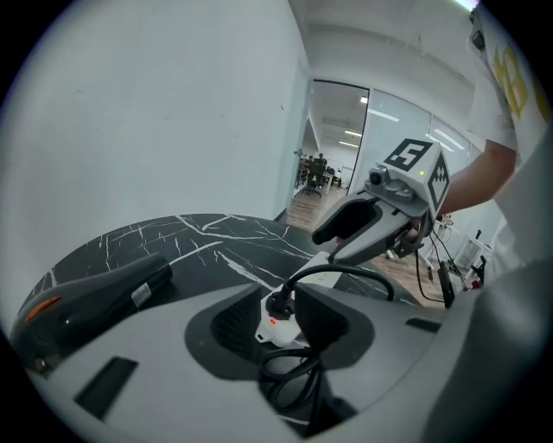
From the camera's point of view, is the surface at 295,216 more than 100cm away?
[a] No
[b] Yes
b

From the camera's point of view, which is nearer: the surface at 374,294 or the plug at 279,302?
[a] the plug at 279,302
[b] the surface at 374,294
a

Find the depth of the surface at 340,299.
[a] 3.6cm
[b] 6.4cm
b

